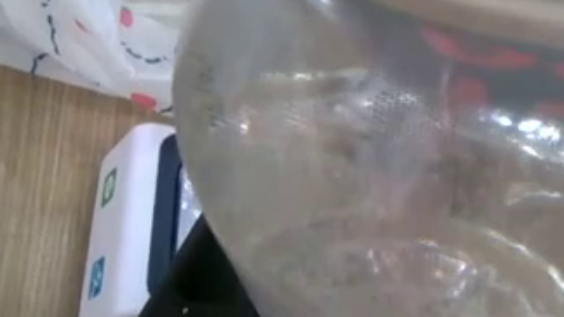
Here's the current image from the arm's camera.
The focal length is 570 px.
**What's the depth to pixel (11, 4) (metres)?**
0.311

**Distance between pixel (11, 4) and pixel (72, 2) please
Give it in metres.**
0.069

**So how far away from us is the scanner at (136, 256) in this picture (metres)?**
0.266

